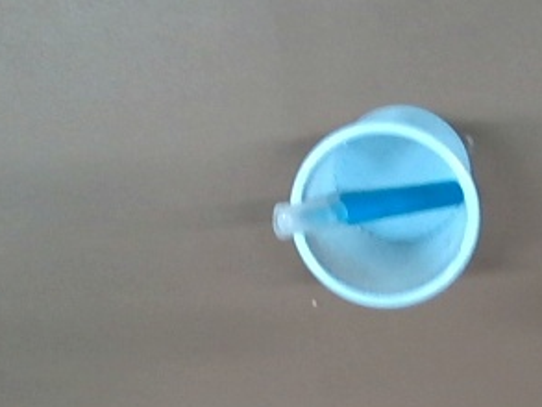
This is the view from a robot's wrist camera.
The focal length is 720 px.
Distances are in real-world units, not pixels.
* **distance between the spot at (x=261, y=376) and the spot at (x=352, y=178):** 15.4 cm
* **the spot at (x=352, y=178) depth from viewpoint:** 42.5 cm
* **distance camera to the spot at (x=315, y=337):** 46.5 cm
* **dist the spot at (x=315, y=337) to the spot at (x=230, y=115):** 15.1 cm
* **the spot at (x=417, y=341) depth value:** 44.6 cm
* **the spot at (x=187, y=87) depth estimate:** 44.9 cm
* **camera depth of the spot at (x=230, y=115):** 44.6 cm
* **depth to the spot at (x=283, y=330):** 46.9 cm
